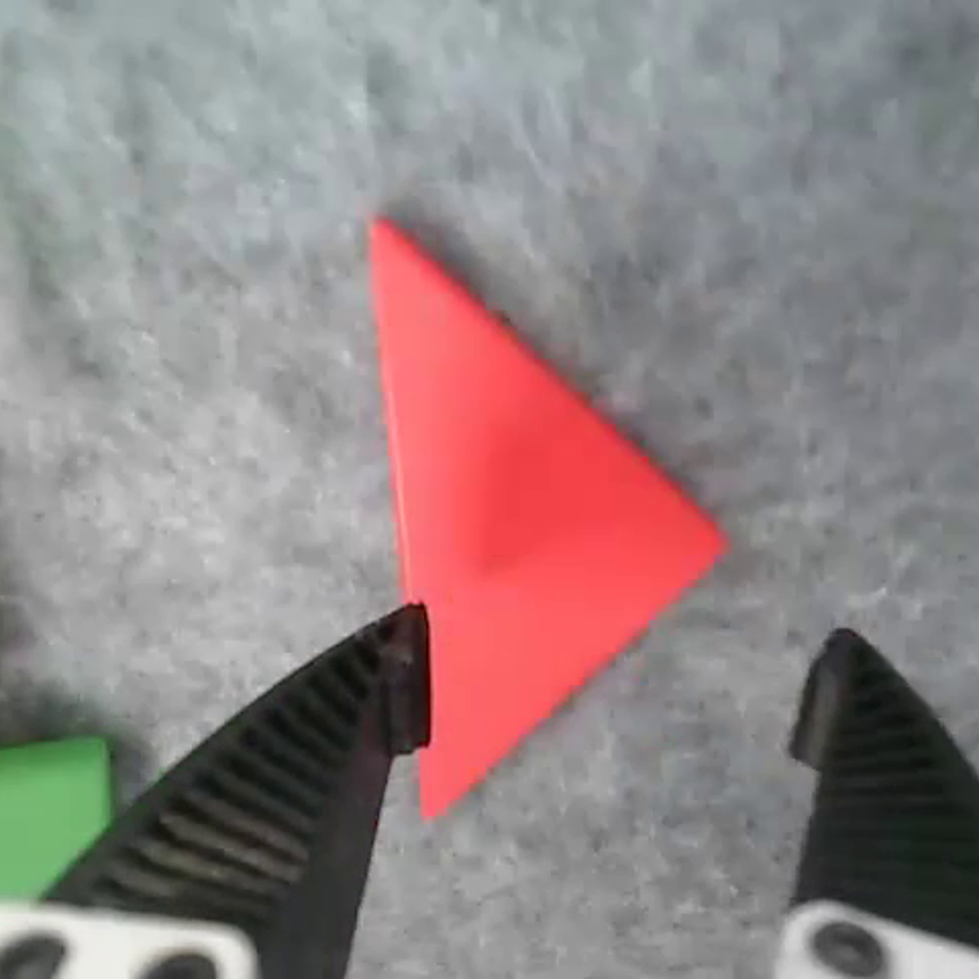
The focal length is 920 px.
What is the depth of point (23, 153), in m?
0.126
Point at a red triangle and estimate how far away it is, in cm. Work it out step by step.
Location: (547, 539)
Endpoints: (399, 520), (681, 493)
Size in pixels = sqrt((681 - 399)**2 + (520 - 493)**2) = 283 px
Physical size ~ 4.4 cm
Distance from the camera = focal length * physical size / size in pixels = 920 * 4.4 / 283 = 14.3 cm
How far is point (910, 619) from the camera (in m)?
0.155
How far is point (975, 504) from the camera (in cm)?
14.9
